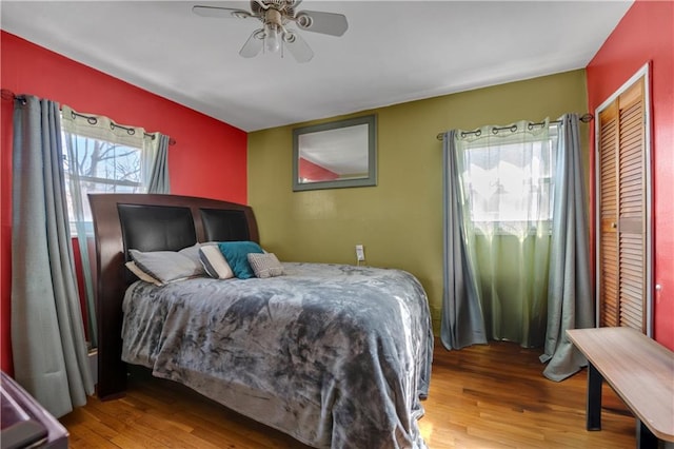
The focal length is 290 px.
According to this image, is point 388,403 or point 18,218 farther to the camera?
point 18,218

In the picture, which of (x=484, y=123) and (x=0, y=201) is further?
(x=484, y=123)

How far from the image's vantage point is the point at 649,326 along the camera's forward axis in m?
1.57

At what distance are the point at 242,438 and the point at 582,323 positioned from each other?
8.03ft

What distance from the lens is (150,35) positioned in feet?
6.22

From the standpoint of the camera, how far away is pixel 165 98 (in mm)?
2805

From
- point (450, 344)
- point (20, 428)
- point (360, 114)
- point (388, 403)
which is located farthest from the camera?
point (360, 114)

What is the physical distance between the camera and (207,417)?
5.72ft

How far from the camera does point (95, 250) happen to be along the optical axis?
84.4 inches

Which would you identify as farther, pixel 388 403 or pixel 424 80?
pixel 424 80

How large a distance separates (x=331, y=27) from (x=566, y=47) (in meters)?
1.78

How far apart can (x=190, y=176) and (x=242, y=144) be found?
954 millimetres

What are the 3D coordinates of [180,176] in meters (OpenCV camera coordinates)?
(-1.60, -0.49, 2.96)

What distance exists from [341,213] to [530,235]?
1.80 meters

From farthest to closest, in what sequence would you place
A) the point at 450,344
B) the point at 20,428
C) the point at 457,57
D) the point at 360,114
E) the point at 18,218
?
the point at 360,114
the point at 450,344
the point at 457,57
the point at 18,218
the point at 20,428

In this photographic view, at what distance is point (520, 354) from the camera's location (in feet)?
8.04

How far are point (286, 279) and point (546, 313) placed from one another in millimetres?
2221

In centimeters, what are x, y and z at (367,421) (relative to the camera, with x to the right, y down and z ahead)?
(13, 83, 122)

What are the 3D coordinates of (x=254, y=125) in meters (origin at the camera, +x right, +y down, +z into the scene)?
(-1.04, -1.23, 3.62)

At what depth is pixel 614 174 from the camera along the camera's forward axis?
199 cm

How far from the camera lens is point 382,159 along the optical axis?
3.06 metres

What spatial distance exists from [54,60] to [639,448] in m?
4.03

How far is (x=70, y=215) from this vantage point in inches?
81.3
